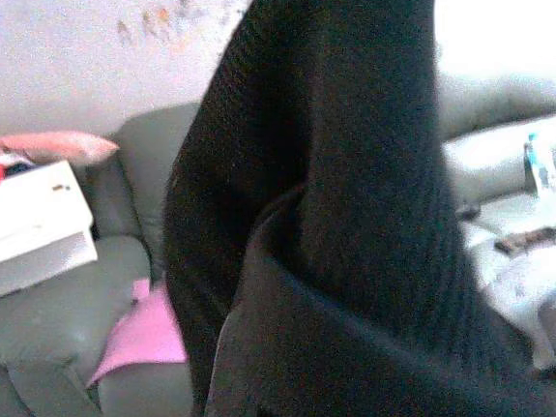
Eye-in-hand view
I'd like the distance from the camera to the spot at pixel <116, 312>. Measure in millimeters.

1021 mm.

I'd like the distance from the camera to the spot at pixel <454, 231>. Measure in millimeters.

61 mm.

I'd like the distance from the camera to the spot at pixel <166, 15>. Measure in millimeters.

1300 mm.

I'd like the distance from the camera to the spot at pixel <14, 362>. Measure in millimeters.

799 mm.

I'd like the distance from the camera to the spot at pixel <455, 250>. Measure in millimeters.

61 mm.

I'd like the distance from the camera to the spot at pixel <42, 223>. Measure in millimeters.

995 mm.

